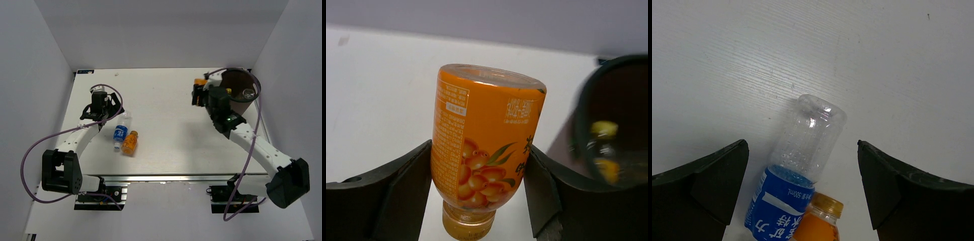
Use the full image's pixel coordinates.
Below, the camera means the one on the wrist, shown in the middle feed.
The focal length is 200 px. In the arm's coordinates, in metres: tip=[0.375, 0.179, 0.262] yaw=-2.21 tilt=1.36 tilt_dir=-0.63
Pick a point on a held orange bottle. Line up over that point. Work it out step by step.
Held orange bottle: at (481, 145)
Where the gripper would land: (478, 145)
Gap right in the image ≈ 0.004 m
Gap up in the image ≈ -0.019 m
Image right, in the arm's axes = (cos(yaw), sin(yaw)) = (cos(-2.21), sin(-2.21)) = (-0.597, -0.803)
Image up, in the arm's axes = (-sin(yaw), cos(yaw)) = (0.803, -0.597)
Move = gap right × image right + gap up × image up = 0.004 × (-0.597, -0.803) + (-0.019) × (0.803, -0.597) = (-0.018, 0.008) m
New position = tip + move = (0.375, 0.179) + (-0.018, 0.008) = (0.357, 0.187) m
Distance to move = √((-0.018)² + 0.008²) = 0.01970 m
Lined up to begin with (within 0.02 m)? 0.01970 < 0.02, so yes
